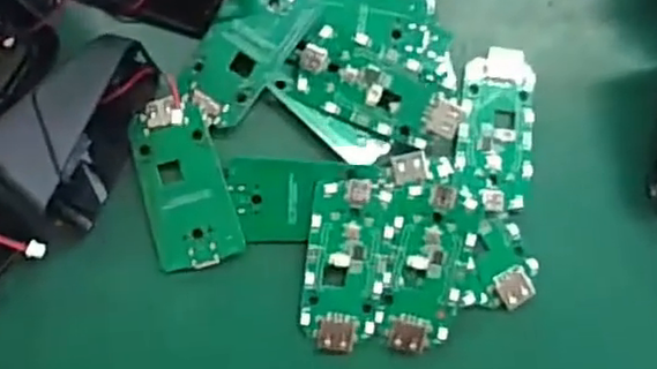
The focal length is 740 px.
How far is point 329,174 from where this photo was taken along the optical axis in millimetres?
286

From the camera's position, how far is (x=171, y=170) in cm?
27.8

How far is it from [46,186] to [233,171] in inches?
2.83

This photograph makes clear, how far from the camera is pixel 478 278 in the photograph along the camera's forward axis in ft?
0.975

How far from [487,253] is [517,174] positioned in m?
0.034

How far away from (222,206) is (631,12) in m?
0.193

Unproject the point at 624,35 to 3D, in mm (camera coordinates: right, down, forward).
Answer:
(124, -63, 325)

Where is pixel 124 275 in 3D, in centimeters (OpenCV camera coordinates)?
(-7.8, 3.5, 27.7)

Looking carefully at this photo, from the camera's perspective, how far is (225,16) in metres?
0.279

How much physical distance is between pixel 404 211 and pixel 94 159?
0.392ft

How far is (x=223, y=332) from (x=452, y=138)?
118 millimetres

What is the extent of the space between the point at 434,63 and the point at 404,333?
0.346ft

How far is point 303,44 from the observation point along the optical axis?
28.2 centimetres

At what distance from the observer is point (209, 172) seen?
276mm

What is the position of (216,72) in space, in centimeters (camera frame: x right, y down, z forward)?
(-4.3, -4.3, 28.1)

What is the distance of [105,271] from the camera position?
0.275m

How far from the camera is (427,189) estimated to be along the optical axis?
0.944ft

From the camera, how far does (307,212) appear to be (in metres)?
0.284
